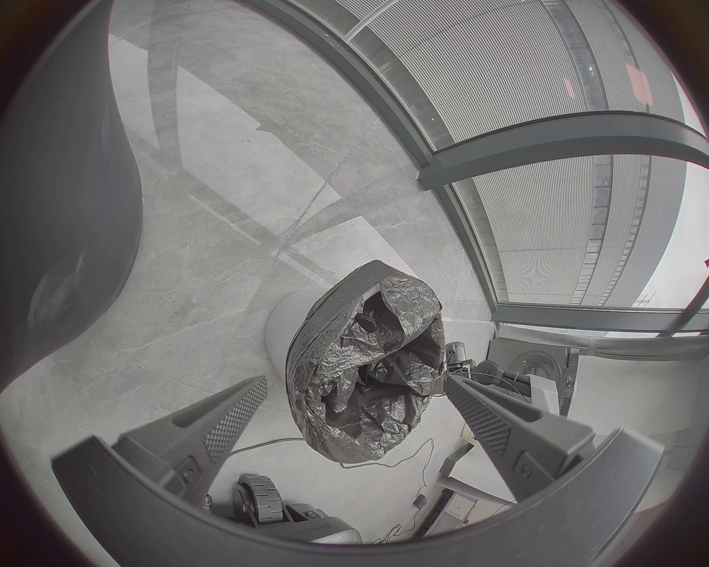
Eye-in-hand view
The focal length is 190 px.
Compute the depth of the point at (346,338) in camera coordinates.
14.8 cm

Which lies at the greater depth: the point at (493,299) or the point at (321,366)?
The point at (493,299)

Of the two, the point at (469,271) and the point at (356,329), which is closest to the camera?
The point at (356,329)

